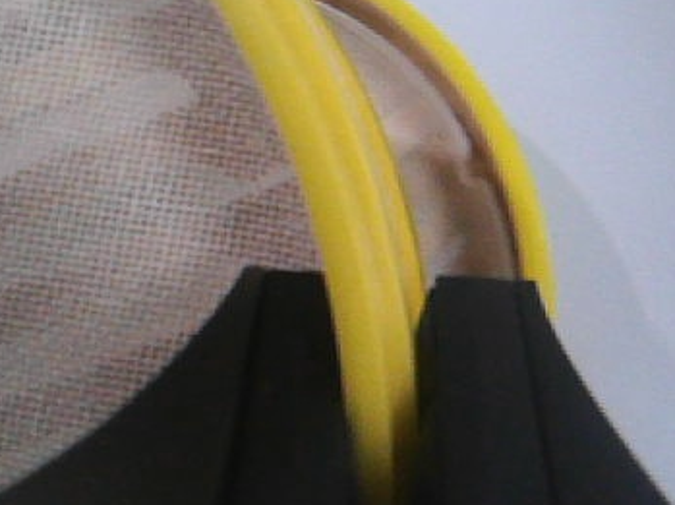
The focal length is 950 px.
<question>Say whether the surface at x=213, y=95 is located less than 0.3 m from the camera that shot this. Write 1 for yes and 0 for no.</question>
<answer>1</answer>
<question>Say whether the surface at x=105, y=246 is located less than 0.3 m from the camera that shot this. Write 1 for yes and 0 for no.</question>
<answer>1</answer>
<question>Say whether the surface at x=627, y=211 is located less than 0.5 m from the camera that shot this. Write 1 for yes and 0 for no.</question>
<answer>1</answer>
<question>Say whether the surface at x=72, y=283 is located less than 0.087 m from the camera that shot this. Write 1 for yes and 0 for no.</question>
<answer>0</answer>
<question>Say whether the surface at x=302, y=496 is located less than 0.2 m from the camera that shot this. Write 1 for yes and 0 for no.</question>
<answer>1</answer>
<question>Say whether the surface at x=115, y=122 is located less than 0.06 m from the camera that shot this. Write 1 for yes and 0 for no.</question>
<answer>0</answer>
